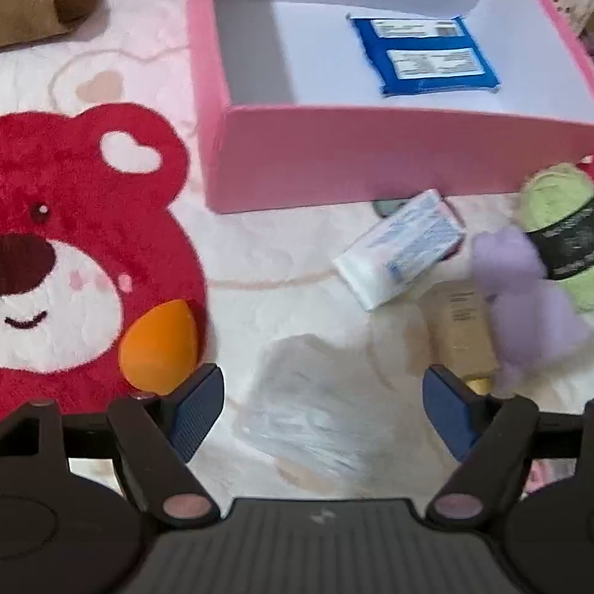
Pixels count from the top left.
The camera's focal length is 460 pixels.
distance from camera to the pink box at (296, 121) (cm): 20
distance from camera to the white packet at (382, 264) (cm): 29
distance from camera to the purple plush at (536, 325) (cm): 29
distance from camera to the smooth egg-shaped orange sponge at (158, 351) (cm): 22
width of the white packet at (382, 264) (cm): 4
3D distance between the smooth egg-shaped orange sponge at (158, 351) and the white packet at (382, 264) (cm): 14
